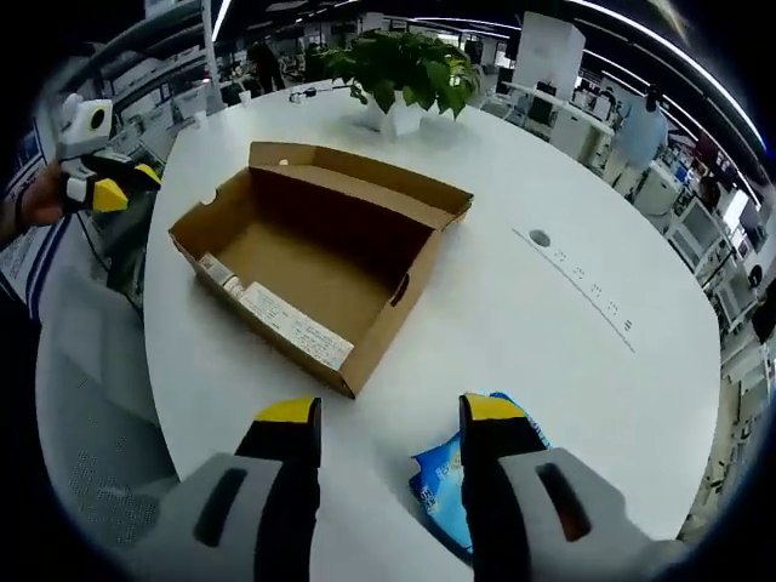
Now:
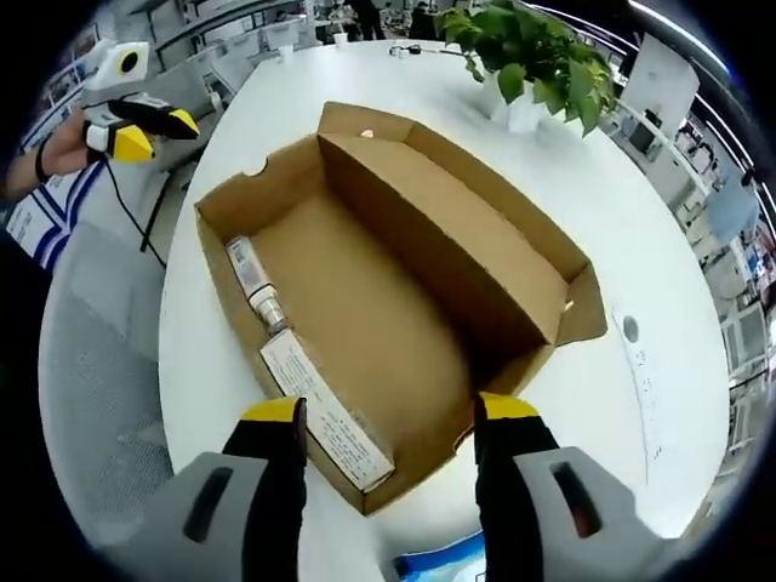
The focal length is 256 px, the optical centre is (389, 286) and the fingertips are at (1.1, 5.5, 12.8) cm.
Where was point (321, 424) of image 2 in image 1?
[293, 332]
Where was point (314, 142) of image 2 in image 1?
[248, 173]
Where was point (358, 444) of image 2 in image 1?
[323, 336]
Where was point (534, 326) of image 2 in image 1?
[422, 225]
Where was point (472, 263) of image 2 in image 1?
[375, 209]
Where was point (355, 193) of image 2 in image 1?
[286, 202]
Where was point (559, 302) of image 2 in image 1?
[447, 219]
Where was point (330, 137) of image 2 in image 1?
[259, 167]
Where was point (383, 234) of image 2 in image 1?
[310, 225]
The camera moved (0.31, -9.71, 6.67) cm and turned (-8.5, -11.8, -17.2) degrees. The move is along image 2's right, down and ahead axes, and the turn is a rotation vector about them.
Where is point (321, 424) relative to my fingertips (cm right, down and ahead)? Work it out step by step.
Same point in image 1: (293, 332)
Lens distortion: too large to triangulate
Depth ~ 13.8 cm
Right of the camera ~ -4.2 cm
Down from the camera ~ 8.6 cm
Offset = (right, down, depth) - fingertips = (-4.2, 8.6, 13.8) - (1.1, 5.5, 12.8) = (-5.3, 3.1, 1.0) cm
Between the fingers? no
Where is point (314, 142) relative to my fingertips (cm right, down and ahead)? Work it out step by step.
Same point in image 1: (248, 173)
Lens distortion: too large to triangulate
Depth ~ 23.5 cm
Right of the camera ~ -8.0 cm
Down from the camera ~ -15.5 cm
Offset = (right, down, depth) - fingertips = (-8.0, -15.5, 23.5) - (1.1, 5.5, 12.8) = (-9.1, -21.0, 10.7) cm
Between the fingers? no
